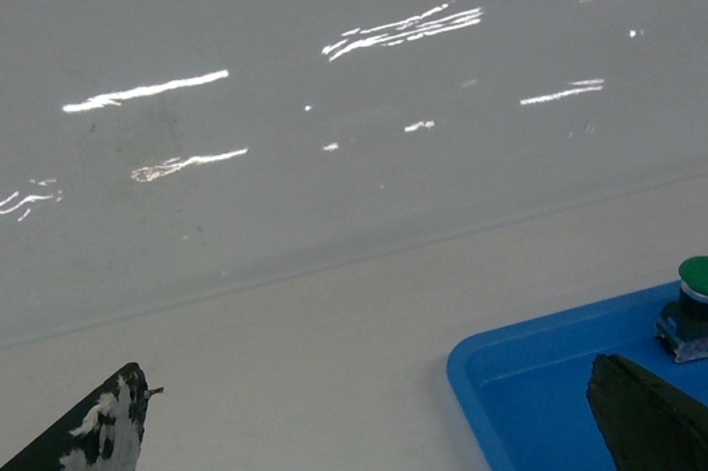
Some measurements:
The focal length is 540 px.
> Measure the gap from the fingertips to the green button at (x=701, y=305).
35.5 cm from the fingertips.
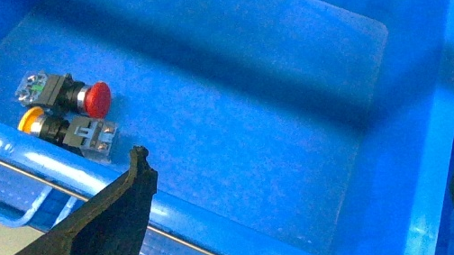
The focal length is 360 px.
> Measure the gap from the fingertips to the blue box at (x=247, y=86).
29.5 cm from the fingertips.
